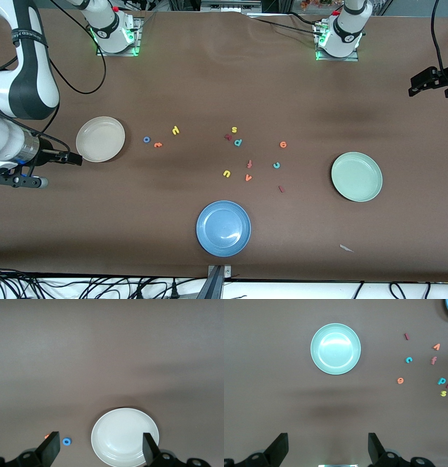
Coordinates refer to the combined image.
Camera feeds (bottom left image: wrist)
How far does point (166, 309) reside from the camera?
0.358 m

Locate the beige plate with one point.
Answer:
(125, 437)

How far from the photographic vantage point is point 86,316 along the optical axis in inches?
14.35

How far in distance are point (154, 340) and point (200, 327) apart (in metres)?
0.124

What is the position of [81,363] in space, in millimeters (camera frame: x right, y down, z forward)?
(-84, -55, 389)

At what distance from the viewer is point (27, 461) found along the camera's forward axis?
0.325ft

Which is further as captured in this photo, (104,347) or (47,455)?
(104,347)

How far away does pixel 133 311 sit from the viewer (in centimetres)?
36.0

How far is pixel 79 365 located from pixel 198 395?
350 mm

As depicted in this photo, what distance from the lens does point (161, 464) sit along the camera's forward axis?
95mm

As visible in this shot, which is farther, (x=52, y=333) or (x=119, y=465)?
(x=119, y=465)

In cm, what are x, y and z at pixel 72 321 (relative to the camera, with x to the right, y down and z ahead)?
(-10.3, -15.9, 36.8)

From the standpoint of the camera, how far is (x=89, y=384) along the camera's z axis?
0.401 meters

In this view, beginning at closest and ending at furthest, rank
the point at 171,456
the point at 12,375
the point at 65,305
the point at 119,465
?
the point at 171,456 < the point at 65,305 < the point at 12,375 < the point at 119,465

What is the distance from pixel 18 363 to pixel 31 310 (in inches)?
5.84

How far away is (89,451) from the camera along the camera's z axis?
44.5cm

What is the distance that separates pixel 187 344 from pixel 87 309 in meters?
0.276

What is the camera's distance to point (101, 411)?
41.7cm
